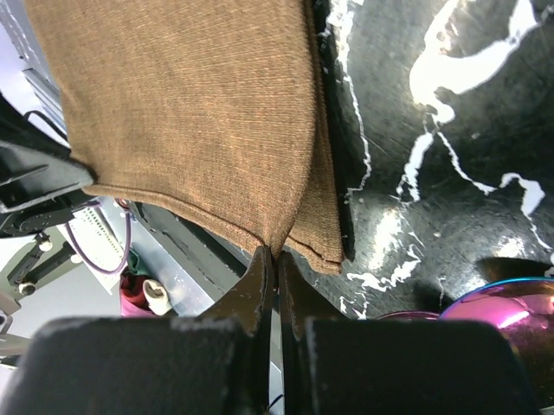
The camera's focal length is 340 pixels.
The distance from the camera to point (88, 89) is 248 mm.
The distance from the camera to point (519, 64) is 75 mm.
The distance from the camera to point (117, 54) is 202 mm.
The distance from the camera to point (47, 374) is 30 mm.
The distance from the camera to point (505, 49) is 76 mm.
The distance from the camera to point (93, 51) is 222 mm.
